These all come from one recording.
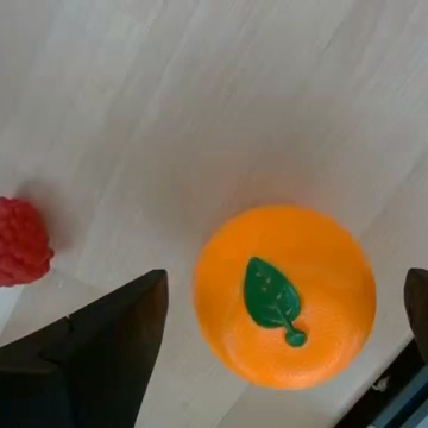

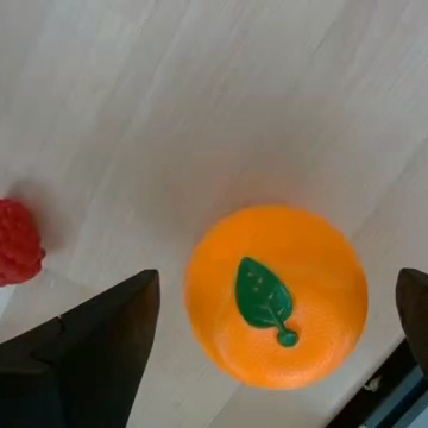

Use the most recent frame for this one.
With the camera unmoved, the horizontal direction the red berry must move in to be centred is right.
